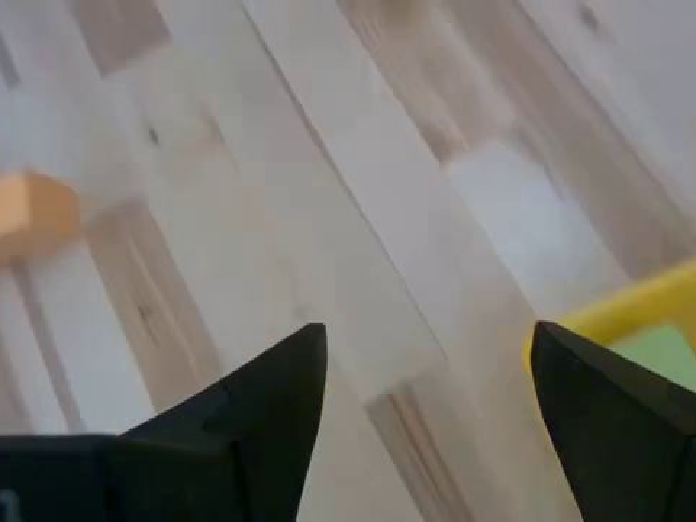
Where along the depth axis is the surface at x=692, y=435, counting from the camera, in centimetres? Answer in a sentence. Relative to the camera, the surface at x=692, y=435 sits at a depth of 5.5 centimetres.
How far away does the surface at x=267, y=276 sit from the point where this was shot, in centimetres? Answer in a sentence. The surface at x=267, y=276 has a depth from the camera of 23.4 centimetres.
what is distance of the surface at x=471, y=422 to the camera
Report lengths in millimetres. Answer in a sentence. The estimated depth of the surface at x=471, y=422 from the camera is 201 millimetres.
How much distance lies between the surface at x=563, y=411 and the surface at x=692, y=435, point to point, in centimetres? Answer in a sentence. The distance separating the surface at x=563, y=411 and the surface at x=692, y=435 is roughly 3.3 centimetres.
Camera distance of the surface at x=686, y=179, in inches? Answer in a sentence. In camera coordinates, the surface at x=686, y=179 has a depth of 7.9 inches.
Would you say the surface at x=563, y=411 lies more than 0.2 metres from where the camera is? Nope.
